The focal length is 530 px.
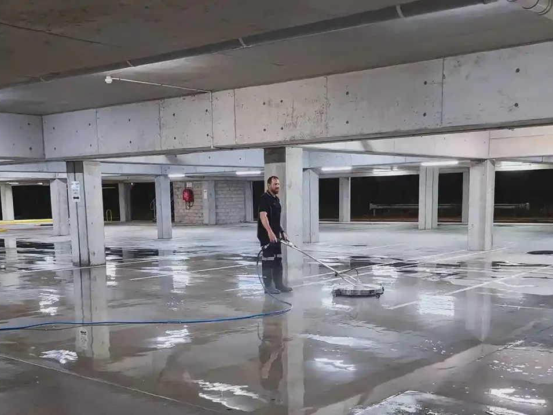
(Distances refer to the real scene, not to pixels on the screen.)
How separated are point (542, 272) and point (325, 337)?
5.90 meters

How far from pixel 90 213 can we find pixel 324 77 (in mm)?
6701

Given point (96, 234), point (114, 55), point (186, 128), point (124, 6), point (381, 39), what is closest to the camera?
point (124, 6)

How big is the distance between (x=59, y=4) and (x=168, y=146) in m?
5.68

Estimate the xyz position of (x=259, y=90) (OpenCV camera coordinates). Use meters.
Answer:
(-0.25, -1.67, 7.55)

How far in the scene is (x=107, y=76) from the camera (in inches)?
260

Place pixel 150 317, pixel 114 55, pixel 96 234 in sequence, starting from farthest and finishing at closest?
1. pixel 96 234
2. pixel 150 317
3. pixel 114 55

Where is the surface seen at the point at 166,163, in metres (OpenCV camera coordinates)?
(-3.05, -1.21, 14.65)

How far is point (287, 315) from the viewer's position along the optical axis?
6386mm

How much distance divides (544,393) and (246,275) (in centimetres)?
632

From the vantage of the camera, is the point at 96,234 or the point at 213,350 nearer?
the point at 213,350

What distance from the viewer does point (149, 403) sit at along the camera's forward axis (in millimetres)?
3688

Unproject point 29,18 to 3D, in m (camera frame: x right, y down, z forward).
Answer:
(-1.54, -1.18, 3.30)

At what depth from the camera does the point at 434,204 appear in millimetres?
21952

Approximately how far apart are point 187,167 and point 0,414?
53.2 ft

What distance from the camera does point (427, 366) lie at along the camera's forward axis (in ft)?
14.4

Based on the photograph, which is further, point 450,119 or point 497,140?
point 497,140

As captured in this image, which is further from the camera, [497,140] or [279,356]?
[497,140]

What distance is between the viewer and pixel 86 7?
3172mm

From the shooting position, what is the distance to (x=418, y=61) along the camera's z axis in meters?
6.16

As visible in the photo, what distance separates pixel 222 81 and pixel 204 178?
1785 cm

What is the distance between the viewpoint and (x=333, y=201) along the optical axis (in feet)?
111

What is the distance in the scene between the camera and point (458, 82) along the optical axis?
594cm
